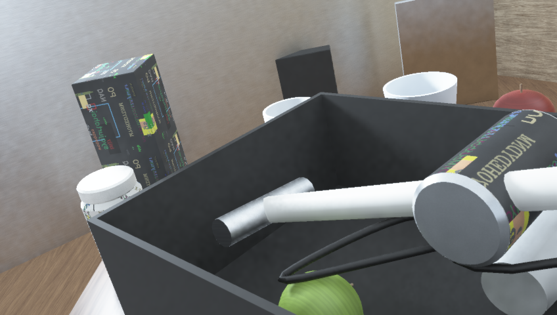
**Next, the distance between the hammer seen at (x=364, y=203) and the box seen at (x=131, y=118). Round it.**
11 in

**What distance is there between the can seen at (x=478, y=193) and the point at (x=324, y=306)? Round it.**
5 in

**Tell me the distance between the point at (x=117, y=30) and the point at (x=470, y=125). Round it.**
96 in

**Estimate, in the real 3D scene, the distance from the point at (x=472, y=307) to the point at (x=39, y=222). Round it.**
102 in

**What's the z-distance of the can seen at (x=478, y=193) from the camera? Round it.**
13 in

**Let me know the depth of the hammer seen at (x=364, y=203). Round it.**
16 in

